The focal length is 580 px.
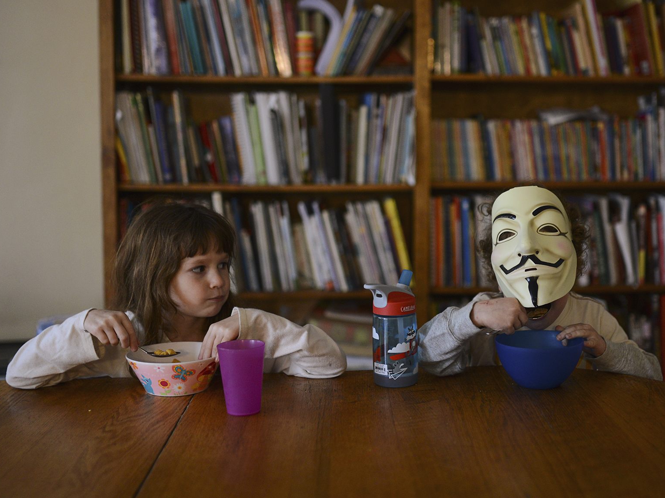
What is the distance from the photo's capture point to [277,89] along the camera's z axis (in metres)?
2.44

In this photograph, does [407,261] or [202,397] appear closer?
[202,397]

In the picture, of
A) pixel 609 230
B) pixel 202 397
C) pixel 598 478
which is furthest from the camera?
pixel 609 230

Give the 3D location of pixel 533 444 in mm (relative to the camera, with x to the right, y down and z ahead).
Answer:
(274, 267, 774)

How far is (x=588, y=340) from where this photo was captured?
1044 mm

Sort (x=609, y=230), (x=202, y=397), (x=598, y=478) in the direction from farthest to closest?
(x=609, y=230) > (x=202, y=397) > (x=598, y=478)

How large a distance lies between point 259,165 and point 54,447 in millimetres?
1585

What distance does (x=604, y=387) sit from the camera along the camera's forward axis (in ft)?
3.32

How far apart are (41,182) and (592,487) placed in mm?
2357

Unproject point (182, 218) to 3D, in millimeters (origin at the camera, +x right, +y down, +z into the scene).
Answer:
(-345, -70, 1377)

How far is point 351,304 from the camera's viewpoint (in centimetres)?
243

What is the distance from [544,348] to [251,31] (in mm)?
1711

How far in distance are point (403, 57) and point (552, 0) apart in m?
0.72

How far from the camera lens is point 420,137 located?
221 cm

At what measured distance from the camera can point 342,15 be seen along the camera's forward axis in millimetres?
2445

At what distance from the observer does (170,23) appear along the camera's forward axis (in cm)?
224

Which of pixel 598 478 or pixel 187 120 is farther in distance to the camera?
pixel 187 120

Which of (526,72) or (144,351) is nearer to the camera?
(144,351)

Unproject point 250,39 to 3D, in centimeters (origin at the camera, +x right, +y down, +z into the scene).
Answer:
(-31, -79, 224)

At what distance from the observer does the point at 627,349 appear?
3.76 feet

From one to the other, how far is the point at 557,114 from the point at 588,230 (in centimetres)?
74

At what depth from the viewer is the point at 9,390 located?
1.09m

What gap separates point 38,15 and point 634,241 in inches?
98.8
